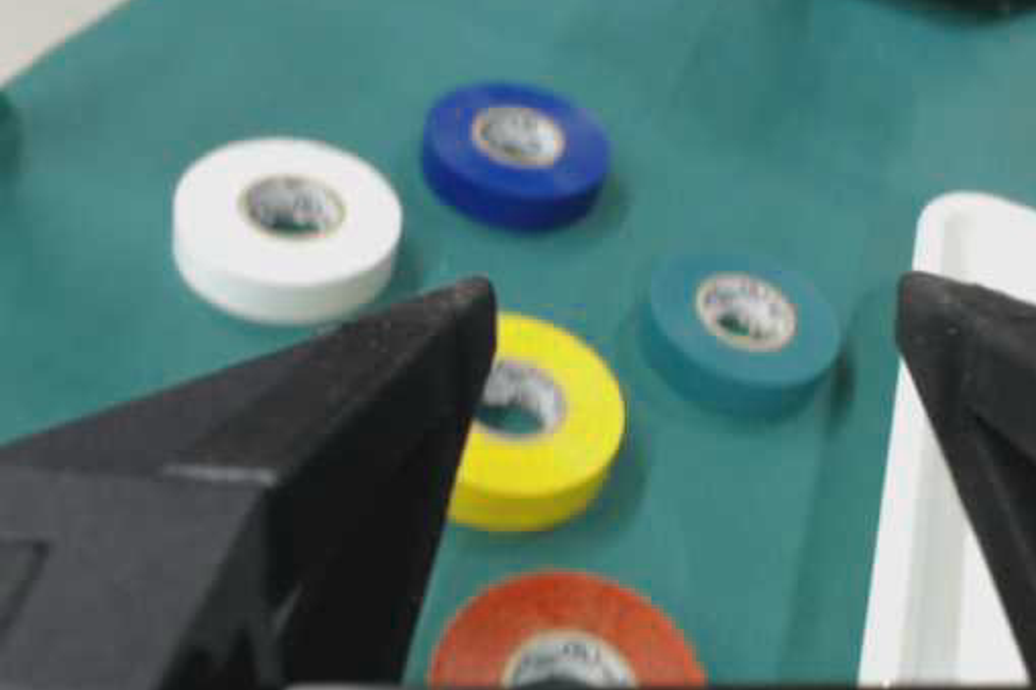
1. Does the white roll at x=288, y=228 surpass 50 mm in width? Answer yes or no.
yes
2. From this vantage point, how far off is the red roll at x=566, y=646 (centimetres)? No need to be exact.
Depth: 36 cm.
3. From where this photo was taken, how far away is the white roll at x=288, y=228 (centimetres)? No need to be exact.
The depth is 48 cm.
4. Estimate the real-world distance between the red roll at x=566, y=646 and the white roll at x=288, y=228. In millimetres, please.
Around 198 mm.
